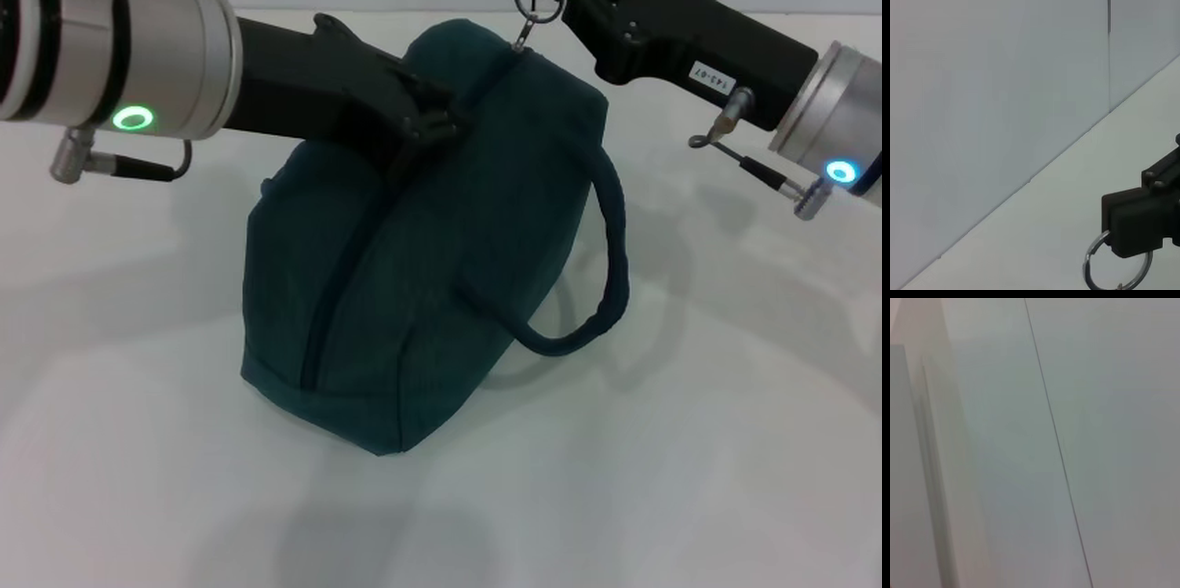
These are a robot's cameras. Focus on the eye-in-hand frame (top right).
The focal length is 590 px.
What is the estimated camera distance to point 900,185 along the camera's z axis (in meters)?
0.459

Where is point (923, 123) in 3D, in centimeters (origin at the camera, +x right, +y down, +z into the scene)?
(-8.4, -1.6, 45.8)

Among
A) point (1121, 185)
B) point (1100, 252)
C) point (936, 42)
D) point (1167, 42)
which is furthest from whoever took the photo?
point (1167, 42)

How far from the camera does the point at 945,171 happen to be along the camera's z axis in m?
0.495

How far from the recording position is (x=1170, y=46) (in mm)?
772

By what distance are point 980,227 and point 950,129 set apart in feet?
0.368

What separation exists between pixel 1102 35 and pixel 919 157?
25.9 cm

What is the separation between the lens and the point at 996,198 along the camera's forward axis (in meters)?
0.565

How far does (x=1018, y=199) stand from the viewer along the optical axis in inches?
22.84

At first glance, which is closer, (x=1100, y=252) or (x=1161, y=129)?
(x=1100, y=252)

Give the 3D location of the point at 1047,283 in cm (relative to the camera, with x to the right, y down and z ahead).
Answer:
(1.0, 11.6, 48.4)

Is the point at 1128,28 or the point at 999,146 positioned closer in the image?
the point at 999,146

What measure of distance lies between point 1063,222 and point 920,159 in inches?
5.97

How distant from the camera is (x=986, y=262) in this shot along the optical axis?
0.511 m

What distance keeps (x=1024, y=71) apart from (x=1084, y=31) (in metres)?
0.096

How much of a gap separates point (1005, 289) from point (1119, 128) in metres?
0.263

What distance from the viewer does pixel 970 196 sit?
53.3 cm

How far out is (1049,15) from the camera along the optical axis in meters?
0.540

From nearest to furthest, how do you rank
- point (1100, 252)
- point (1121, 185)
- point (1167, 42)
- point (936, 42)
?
point (936, 42), point (1100, 252), point (1121, 185), point (1167, 42)

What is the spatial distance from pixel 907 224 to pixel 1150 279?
0.666ft

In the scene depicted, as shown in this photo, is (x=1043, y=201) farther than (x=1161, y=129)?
No

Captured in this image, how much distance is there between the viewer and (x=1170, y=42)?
76.6cm

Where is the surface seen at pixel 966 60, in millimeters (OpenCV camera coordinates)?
(-53, -66, 473)
